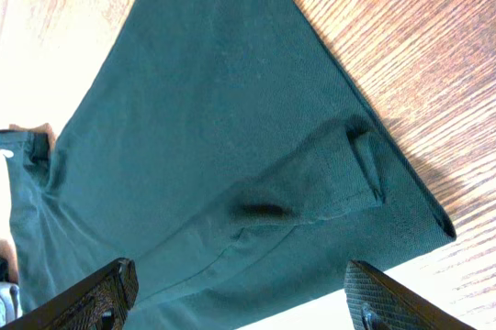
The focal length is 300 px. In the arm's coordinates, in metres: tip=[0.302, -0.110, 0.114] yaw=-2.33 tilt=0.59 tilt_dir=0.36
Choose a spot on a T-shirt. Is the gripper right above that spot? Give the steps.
T-shirt: pixel (226, 174)
Going straight down, the gripper lands at: (338, 186)
Offset right in the picture ≈ -0.093 m
Offset up in the picture ≈ -0.003 m
Picture right, in the arm's axes = (cos(yaw), sin(yaw)) = (cos(-2.33), sin(-2.33)) = (-0.688, -0.725)
Picture up, in the arm's axes = (-sin(yaw), cos(yaw)) = (0.725, -0.688)
Move = offset right × picture right + offset up × picture up = -0.093 × (-0.688, -0.725) + (-0.003) × (0.725, -0.688) = (0.062, 0.069) m
Goal = tip + move = (0.302, -0.110) + (0.062, 0.069) = (0.364, -0.041) m
Length of the move = √(0.062² + 0.069²) = 0.093 m
Lined up (within 0.02 m)? 0.093 ≥ 0.02, so no
